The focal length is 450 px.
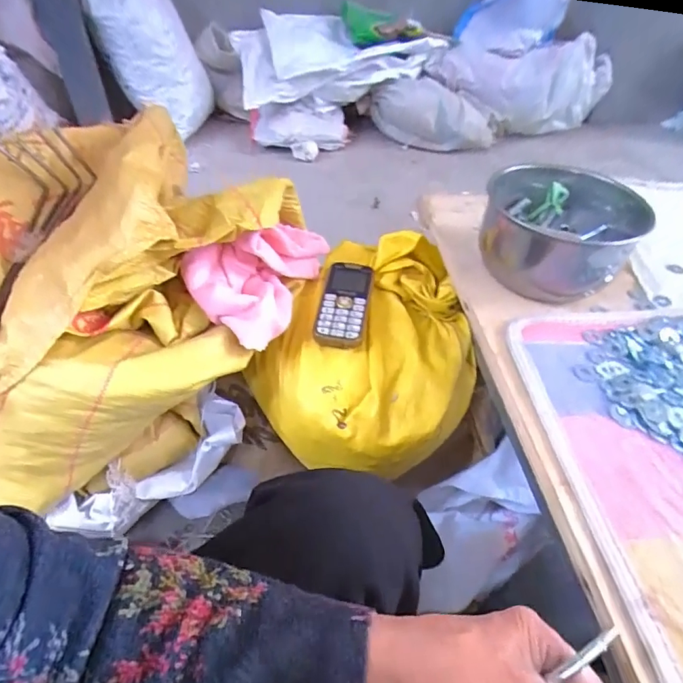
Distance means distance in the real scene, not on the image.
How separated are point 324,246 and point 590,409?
0.363 meters

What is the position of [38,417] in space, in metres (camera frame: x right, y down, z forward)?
(-0.290, 0.073, 0.433)

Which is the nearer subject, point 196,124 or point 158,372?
point 158,372

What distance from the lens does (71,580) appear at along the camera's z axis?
0.863 ft

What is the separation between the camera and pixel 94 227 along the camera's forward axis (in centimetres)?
41.3

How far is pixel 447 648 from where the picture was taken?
236 millimetres

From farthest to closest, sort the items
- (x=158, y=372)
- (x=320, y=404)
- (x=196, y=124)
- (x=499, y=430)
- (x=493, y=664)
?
(x=196, y=124) → (x=499, y=430) → (x=320, y=404) → (x=158, y=372) → (x=493, y=664)

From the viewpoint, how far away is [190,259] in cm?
52.5

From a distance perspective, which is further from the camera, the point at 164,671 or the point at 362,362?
the point at 362,362

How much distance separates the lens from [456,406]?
1.697 feet

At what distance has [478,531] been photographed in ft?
1.902

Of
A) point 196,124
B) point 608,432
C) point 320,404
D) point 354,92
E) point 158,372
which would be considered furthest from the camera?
point 354,92

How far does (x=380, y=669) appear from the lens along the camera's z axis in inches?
9.35

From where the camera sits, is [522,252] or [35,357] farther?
[522,252]

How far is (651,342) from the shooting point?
45.0 centimetres

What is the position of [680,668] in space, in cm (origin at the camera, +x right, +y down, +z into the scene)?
(19.8, 19.2, 26.5)

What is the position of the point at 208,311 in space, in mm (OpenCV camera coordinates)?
(-145, -33, 492)

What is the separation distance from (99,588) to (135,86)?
181.6cm

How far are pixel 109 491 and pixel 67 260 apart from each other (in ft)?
0.870

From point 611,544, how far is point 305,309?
39.0 centimetres

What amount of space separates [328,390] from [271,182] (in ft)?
0.801

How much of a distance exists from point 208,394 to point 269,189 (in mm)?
258

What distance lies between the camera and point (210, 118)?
1.773 metres
